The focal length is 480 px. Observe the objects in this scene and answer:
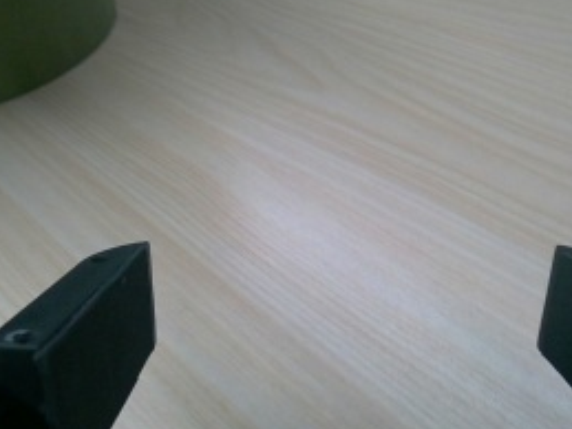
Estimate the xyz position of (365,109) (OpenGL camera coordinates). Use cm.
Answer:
(3.6, 4.7, -21.8)

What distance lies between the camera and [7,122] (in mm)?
222

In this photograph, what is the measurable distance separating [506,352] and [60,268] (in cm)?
14.7

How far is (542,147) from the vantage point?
19.7 centimetres

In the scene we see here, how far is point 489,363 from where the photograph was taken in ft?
0.45

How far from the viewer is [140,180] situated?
194 millimetres

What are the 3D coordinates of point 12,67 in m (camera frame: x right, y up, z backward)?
(-0.127, 0.068, -0.227)

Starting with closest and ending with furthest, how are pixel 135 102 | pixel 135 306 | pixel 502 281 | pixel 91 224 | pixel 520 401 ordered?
pixel 135 306 < pixel 520 401 < pixel 502 281 < pixel 91 224 < pixel 135 102

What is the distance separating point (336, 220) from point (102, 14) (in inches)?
7.17

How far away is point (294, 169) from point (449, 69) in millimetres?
102

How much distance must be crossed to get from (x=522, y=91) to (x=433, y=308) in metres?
0.13

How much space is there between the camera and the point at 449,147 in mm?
199

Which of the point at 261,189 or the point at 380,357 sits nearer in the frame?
the point at 380,357

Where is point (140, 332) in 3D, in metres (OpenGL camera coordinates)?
(-0.027, -0.022, -0.089)

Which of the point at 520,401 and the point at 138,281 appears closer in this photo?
the point at 138,281

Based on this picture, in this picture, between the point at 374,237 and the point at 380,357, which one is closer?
the point at 380,357

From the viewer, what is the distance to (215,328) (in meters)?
0.15

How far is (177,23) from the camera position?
10.91 inches

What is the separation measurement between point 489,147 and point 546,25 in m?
0.11

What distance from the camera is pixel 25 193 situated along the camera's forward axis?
0.19m

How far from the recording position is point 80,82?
24.1cm

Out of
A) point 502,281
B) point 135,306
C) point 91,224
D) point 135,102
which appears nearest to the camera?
point 135,306
